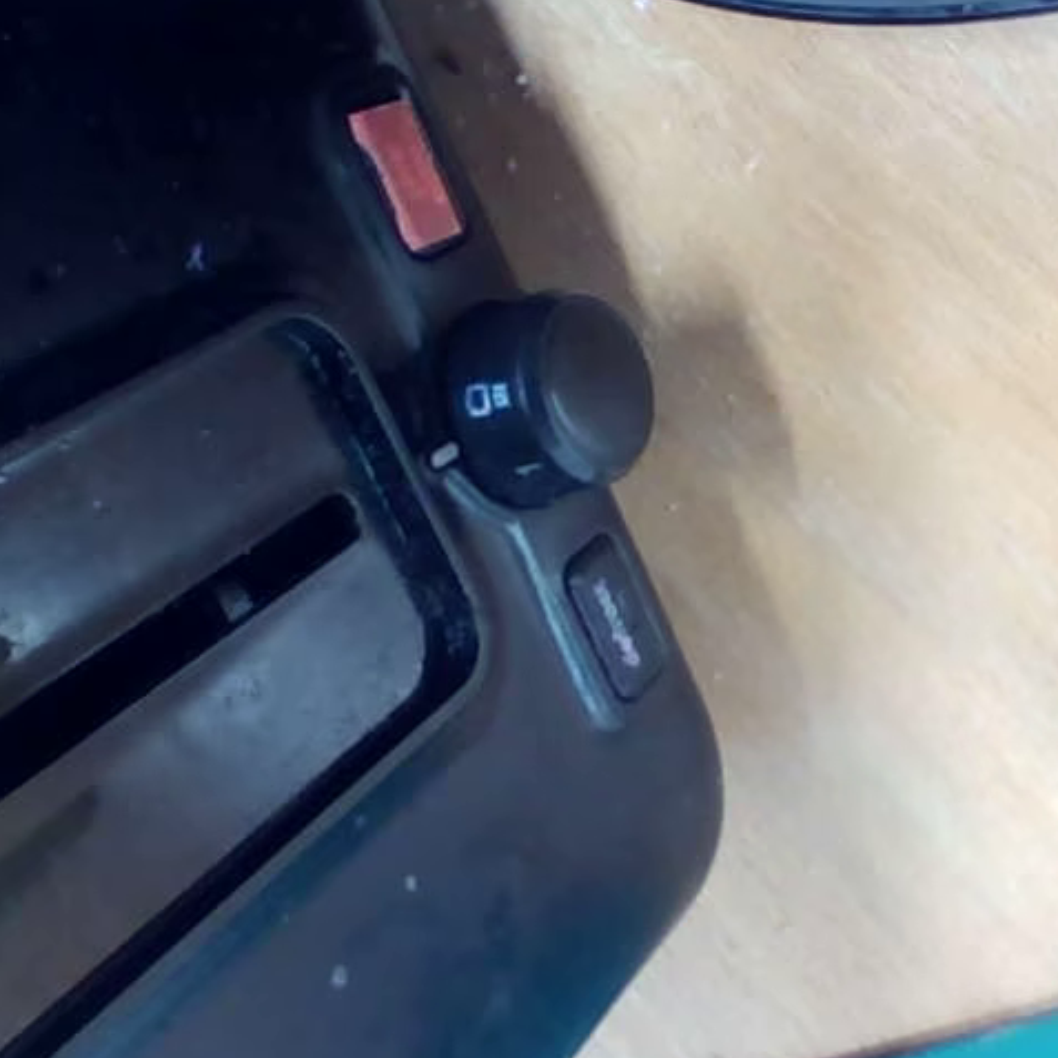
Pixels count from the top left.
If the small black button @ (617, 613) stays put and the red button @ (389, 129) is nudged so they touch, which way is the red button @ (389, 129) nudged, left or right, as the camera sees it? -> right
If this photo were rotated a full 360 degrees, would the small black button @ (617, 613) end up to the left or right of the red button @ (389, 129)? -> right
